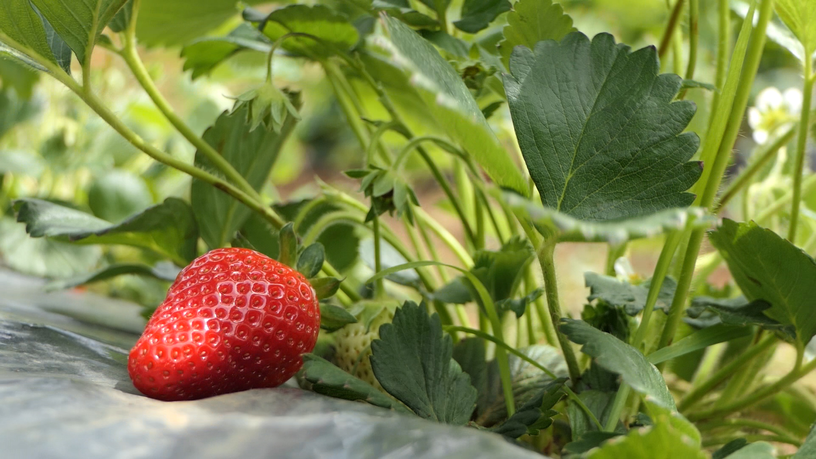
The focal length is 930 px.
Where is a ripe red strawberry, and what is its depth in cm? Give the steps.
Location: (227, 328)
Edges: (131, 374), (312, 287)
Size in the image = sqrt((312 - 131)^2 + (374 - 287)^2) = 201 px
Physical size ≈ 4.4 cm
Distance from the camera = focal length * physical size / size in the image = 930 * 4.4 / 201 = 20.4 cm
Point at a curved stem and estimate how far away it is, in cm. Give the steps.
Location: (724, 373)
Edges: (677, 408), (774, 335)
Size in the image = sqrt((774 - 677)^2 + (408 - 335)^2) = 121 px
Physical size ≈ 3.2 cm
Distance from the camera = focal length * physical size / size in the image = 930 * 3.2 / 121 = 24.6 cm
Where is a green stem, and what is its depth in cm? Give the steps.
Location: (533, 364)
Edges: (445, 327), (602, 426)
Size in the image = sqrt((602 - 445)^2 + (426 - 327)^2) = 186 px
Physical size ≈ 4.0 cm
Distance from the camera = focal length * physical size / size in the image = 930 * 4.0 / 186 = 20.0 cm
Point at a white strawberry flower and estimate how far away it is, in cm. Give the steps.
Location: (774, 112)
Edges: (753, 131), (799, 90)
Size in the image = sqrt((799 - 753)^2 + (131 - 90)^2) = 62 px
Physical size ≈ 2.3 cm
Distance from the camera = focal length * physical size / size in the image = 930 * 2.3 / 62 = 34.5 cm
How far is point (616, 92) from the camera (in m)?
0.195
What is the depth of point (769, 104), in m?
0.356
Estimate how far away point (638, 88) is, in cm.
19.4
